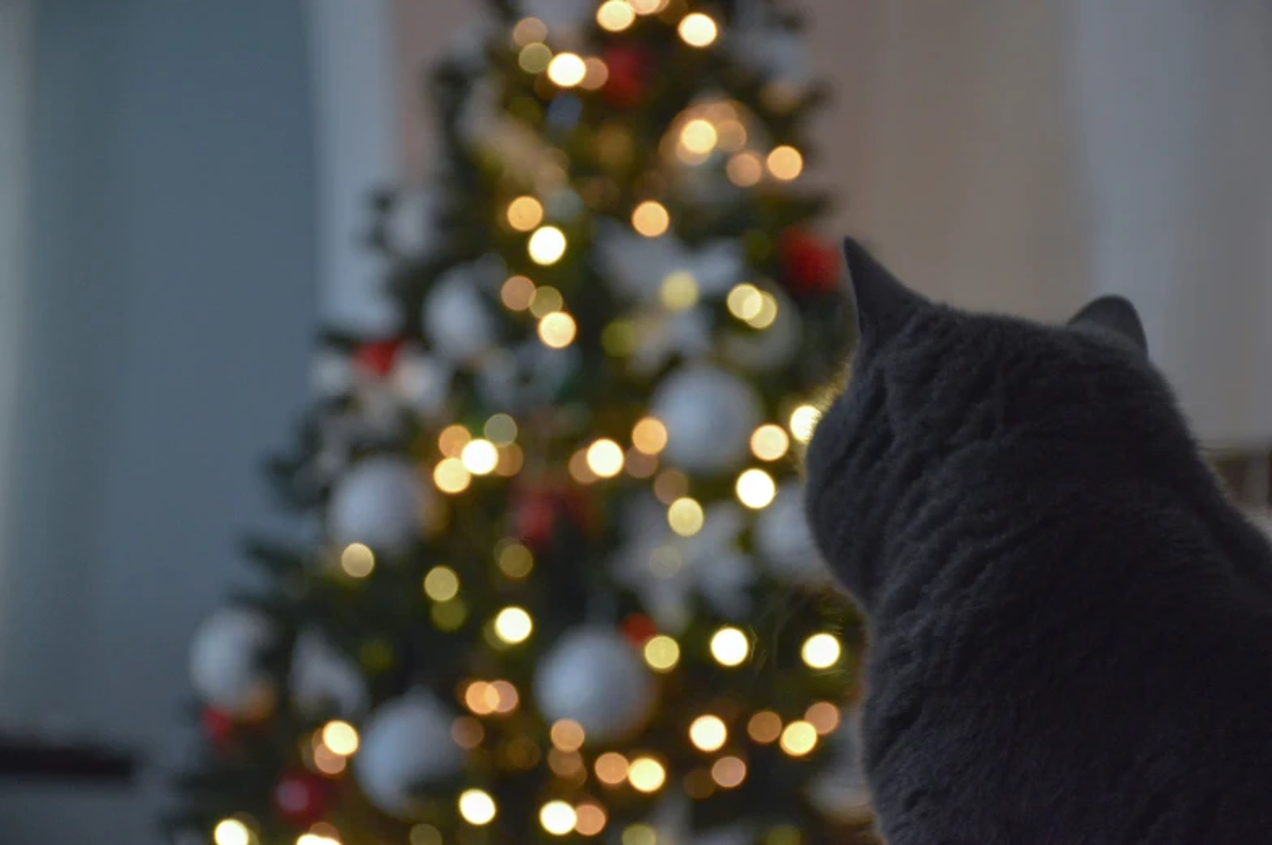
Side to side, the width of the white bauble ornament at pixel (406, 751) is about 3.0 inches.
